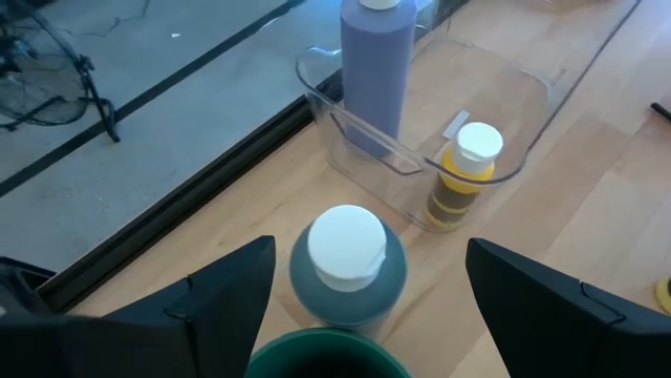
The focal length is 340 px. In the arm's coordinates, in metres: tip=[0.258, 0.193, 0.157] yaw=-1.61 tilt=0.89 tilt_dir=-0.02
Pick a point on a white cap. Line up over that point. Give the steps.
White cap: at (346, 234)
Where the gripper would land: (369, 258)
Error right in the image ≈ -0.007 m
Error up in the image ≈ 0.009 m
Image right, in the arm's axes = (cos(yaw), sin(yaw)) = (cos(-1.61), sin(-1.61)) = (-0.039, -0.999)
Image up, in the arm's axes = (-sin(yaw), cos(yaw)) = (0.999, -0.039)
Move = error right × image right + error up × image up = -0.007 × (-0.039, -0.999) + 0.009 × (0.999, -0.039) = (0.009, 0.007) m
Goal = tip + move = (0.258, 0.193) + (0.009, 0.007) = (0.267, 0.200) m
Distance to move = √(0.009² + 0.007²) = 0.011 m
Lined up before the move (within 0.02 m)? 0.011 < 0.02, so yes
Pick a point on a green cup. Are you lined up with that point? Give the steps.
Green cup: at (316, 352)
Where the gripper would land: (369, 258)
Error right in the image ≈ -0.022 m
Error up in the image ≈ -0.023 m
Image right, in the arm's axes = (cos(yaw), sin(yaw)) = (cos(-1.61), sin(-1.61)) = (-0.039, -0.999)
Image up, in the arm's axes = (-sin(yaw), cos(yaw)) = (0.999, -0.039)
Move = error right × image right + error up × image up = -0.022 × (-0.039, -0.999) + (-0.023) × (0.999, -0.039) = (-0.022, 0.023) m
Goal = tip + move = (0.258, 0.193) + (-0.022, 0.023) = (0.236, 0.216) m
Distance to move = √((-0.022)² + 0.023²) = 0.032 m
Lined up (within 0.02 m)? 0.032 ≥ 0.02, so no
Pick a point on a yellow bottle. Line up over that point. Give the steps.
Yellow bottle: at (474, 148)
Where the gripper would land: (369, 258)
Error right in the image ≈ 0.071 m
Error up in the image ≈ 0.088 m
Image right, in the arm's axes = (cos(yaw), sin(yaw)) = (cos(-1.61), sin(-1.61)) = (-0.039, -0.999)
Image up, in the arm's axes = (-sin(yaw), cos(yaw)) = (0.999, -0.039)
Move = error right × image right + error up × image up = 0.071 × (-0.039, -0.999) + 0.088 × (0.999, -0.039) = (0.085, -0.074) m
Goal = tip + move = (0.258, 0.193) + (0.085, -0.074) = (0.343, 0.119) m
Distance to move = √(0.085² + (-0.074)²) = 0.113 m
Lined up before the move (within 0.02 m)? 0.113 ≥ 0.02, so no
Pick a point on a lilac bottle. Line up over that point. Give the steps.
Lilac bottle: at (379, 21)
Where the gripper would land: (369, 258)
Error right in the image ≈ 0.015 m
Error up in the image ≈ 0.156 m
Image right, in the arm's axes = (cos(yaw), sin(yaw)) = (cos(-1.61), sin(-1.61)) = (-0.039, -0.999)
Image up, in the arm's axes = (-sin(yaw), cos(yaw)) = (0.999, -0.039)
Move = error right × image right + error up × image up = 0.015 × (-0.039, -0.999) + 0.156 × (0.999, -0.039) = (0.155, -0.021) m
Goal = tip + move = (0.258, 0.193) + (0.155, -0.021) = (0.413, 0.172) m
Distance to move = √(0.155² + (-0.021)²) = 0.156 m
Lined up before the move (within 0.02 m)? 0.156 ≥ 0.02, so no
